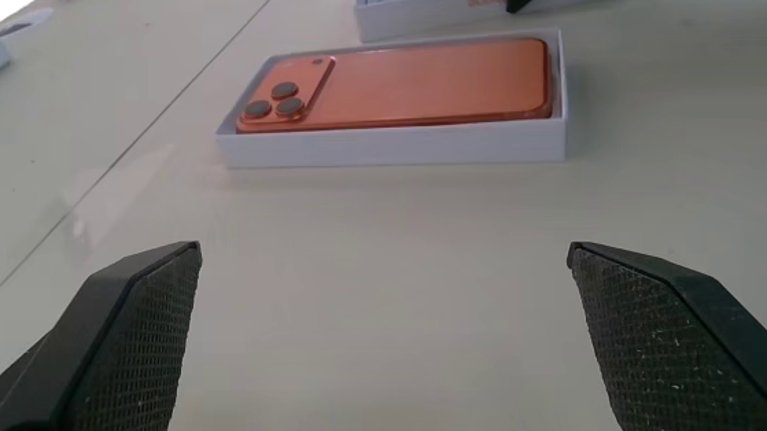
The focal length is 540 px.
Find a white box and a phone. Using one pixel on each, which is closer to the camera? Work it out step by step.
White box: pixel (391, 0), depth ≈ 36.6 cm
Phone: pixel (482, 80), depth ≈ 26.3 cm
Depths: 26.3 < 36.6
Closer to the camera: phone
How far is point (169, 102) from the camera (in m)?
0.378
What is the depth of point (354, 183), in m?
0.262
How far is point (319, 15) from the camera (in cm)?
43.2
